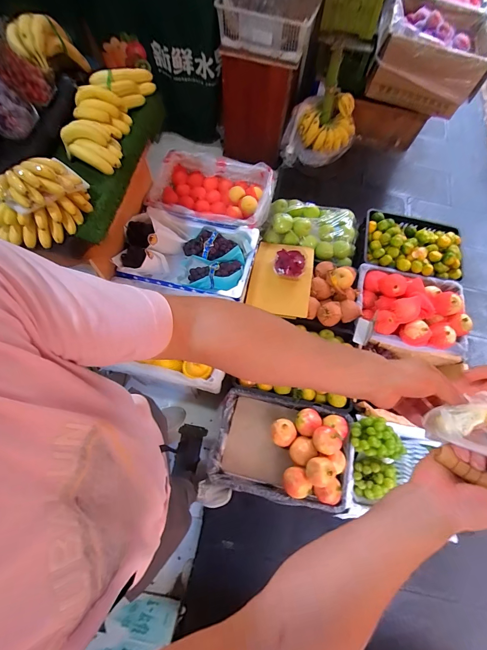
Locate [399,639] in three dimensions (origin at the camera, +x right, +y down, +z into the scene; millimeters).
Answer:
(600, 1205, 1164)

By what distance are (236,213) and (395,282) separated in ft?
2.570

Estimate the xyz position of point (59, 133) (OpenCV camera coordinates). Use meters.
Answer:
(-0.559, -0.581, 0.920)

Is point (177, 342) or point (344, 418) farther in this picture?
point (344, 418)

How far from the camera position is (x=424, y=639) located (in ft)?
3.841

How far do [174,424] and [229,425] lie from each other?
1.377 feet

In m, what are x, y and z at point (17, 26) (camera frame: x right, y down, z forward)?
(-0.732, -0.963, 0.980)

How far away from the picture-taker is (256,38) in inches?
63.03

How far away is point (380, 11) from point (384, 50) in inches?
8.40

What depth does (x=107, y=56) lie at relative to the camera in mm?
2048

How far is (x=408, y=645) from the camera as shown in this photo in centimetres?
116.2

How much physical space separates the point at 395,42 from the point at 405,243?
3.280 feet

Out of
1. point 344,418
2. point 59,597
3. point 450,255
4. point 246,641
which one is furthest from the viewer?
point 450,255

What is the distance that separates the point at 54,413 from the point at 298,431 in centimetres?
103.0

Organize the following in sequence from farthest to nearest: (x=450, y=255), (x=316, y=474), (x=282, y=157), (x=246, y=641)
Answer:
1. (x=282, y=157)
2. (x=450, y=255)
3. (x=316, y=474)
4. (x=246, y=641)

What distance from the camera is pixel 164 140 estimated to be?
2403 millimetres

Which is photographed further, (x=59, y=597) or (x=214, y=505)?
(x=214, y=505)

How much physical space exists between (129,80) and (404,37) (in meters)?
1.413

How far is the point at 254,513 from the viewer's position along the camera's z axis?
125.0cm

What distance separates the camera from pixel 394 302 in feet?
4.406

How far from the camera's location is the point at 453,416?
1.262ft

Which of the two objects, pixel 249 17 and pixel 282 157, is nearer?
pixel 249 17

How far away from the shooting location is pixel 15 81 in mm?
880
